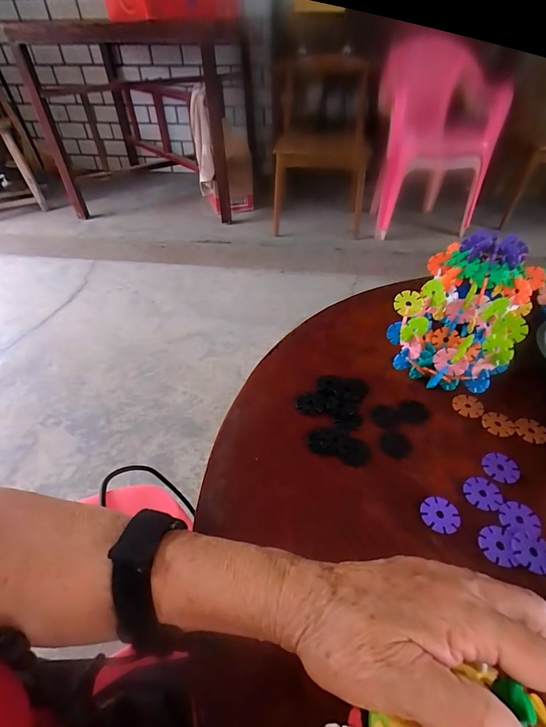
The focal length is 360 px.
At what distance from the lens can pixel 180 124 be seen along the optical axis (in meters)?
2.311

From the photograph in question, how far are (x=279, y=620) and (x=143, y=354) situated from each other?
1177 millimetres

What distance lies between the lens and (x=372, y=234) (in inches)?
67.94

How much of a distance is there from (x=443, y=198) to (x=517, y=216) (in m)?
0.396

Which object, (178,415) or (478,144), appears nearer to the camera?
(178,415)

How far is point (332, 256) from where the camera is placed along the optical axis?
1710mm

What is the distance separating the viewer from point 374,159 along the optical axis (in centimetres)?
176.5

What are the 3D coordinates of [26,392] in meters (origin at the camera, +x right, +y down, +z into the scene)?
(-0.784, 0.092, 1.132)

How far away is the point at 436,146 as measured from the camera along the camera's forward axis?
1.418 meters

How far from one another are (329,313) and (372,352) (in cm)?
10.1

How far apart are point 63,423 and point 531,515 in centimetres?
110.0

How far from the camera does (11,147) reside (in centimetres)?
188.2

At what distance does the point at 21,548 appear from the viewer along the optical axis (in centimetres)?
19.3

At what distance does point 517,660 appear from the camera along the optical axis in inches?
5.52

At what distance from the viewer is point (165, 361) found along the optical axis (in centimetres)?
122.4

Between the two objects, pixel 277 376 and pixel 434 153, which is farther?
pixel 434 153

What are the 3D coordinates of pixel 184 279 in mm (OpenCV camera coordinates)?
(-389, -366, 1553)

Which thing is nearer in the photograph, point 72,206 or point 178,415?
point 178,415

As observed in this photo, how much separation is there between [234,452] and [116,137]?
264.3 centimetres

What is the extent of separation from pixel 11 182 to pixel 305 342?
2.671 m

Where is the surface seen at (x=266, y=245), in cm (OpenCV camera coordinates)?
(-3.3, -58.5, 176.2)

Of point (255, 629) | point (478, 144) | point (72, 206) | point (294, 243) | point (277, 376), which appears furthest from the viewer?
point (72, 206)

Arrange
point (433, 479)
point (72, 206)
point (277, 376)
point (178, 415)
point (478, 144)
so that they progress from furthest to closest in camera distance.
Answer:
1. point (72, 206)
2. point (478, 144)
3. point (178, 415)
4. point (277, 376)
5. point (433, 479)
